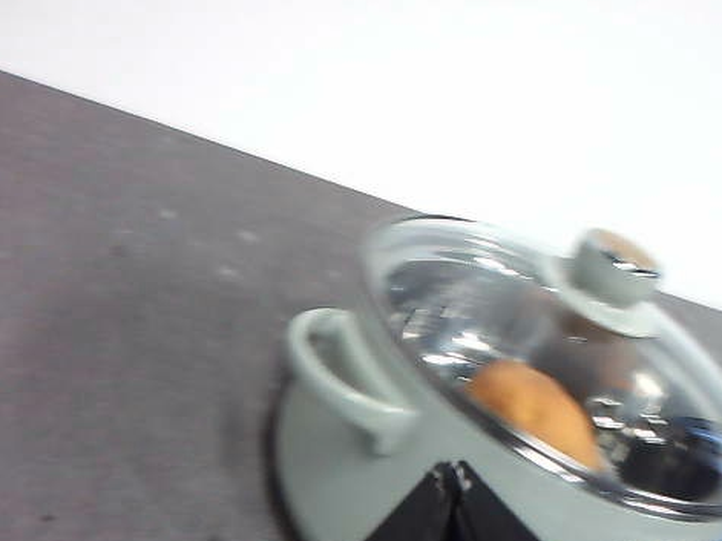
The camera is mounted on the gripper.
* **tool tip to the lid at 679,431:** 32 cm
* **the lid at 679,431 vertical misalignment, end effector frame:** 13 cm down
